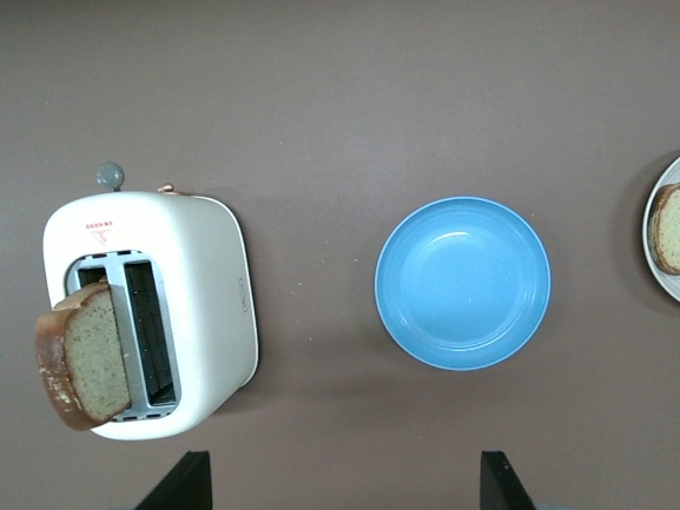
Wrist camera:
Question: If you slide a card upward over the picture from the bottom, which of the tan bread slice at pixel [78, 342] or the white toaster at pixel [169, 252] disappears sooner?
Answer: the tan bread slice

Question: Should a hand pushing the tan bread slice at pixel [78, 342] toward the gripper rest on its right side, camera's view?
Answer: no

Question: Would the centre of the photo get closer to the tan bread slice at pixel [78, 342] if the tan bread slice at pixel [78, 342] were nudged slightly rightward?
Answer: yes

